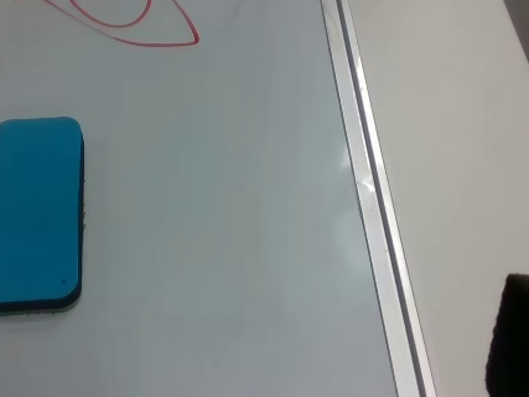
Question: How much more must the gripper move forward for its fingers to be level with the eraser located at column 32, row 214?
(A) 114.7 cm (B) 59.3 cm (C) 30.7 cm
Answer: C

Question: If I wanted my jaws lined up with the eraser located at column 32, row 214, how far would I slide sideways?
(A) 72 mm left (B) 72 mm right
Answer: A

